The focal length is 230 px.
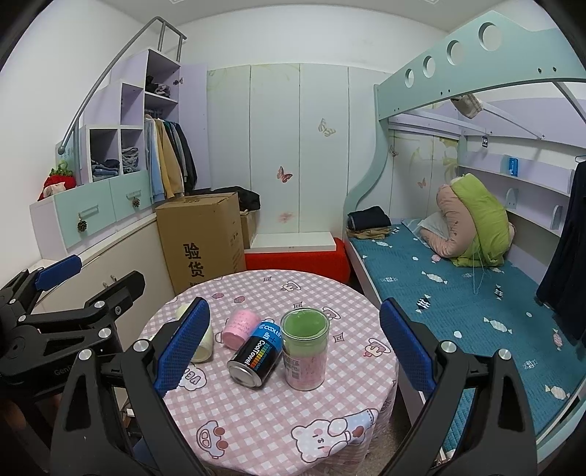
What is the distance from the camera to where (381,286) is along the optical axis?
1.069 metres

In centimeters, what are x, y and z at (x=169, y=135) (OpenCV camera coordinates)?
(-87.7, -72.9, 131.7)

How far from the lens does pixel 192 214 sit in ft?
3.717

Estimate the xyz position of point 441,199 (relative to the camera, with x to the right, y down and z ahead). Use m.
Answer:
(1.085, -0.280, 1.381)

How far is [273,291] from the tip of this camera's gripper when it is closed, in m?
0.483

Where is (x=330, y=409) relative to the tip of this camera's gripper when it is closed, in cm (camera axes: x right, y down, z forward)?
(5.6, 22.7, 14.1)

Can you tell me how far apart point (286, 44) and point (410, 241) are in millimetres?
1902

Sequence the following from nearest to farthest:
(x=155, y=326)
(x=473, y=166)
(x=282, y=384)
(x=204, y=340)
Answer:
(x=282, y=384) < (x=204, y=340) < (x=155, y=326) < (x=473, y=166)

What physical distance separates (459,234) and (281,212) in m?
1.373

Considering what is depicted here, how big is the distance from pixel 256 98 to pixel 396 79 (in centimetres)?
106.8

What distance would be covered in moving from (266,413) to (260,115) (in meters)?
1.828

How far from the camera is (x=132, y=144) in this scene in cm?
110.3

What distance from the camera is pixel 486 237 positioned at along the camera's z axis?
1.018 m

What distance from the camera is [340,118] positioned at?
5.228 ft

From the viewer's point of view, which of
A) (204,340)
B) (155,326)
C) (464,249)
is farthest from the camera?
(464,249)

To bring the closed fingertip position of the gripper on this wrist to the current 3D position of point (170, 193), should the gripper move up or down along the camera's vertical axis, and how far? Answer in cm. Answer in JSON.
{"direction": "up", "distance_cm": 31.9}

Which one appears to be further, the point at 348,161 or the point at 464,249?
the point at 348,161

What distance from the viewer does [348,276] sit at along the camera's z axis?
166.4cm

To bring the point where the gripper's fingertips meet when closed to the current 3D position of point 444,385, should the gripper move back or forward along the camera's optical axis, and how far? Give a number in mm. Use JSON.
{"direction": "back", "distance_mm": 79}

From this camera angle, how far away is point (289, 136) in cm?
165.8

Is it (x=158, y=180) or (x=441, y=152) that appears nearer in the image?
(x=158, y=180)

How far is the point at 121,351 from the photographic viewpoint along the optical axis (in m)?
0.072

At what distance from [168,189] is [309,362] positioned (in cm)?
136.5

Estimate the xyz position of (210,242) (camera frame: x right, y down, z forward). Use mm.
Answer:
(-459, 23, 1200)

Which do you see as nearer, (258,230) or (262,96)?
(262,96)

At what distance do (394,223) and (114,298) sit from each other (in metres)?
2.059

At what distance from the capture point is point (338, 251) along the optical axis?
1.645 meters
